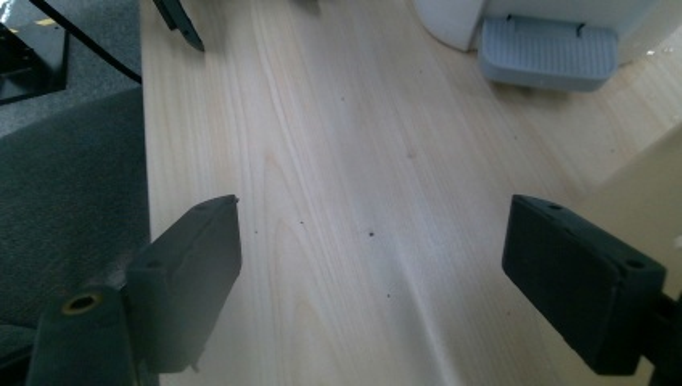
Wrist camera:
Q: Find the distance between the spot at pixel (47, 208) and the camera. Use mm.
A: 272 mm.
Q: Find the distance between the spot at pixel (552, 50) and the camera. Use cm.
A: Its depth is about 18.5 cm.
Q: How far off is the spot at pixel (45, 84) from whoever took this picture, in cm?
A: About 109.1 cm from the camera.
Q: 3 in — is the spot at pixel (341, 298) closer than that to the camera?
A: No
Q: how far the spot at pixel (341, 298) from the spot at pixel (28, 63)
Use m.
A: roughly 1.451 m
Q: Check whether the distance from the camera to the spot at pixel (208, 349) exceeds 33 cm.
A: No
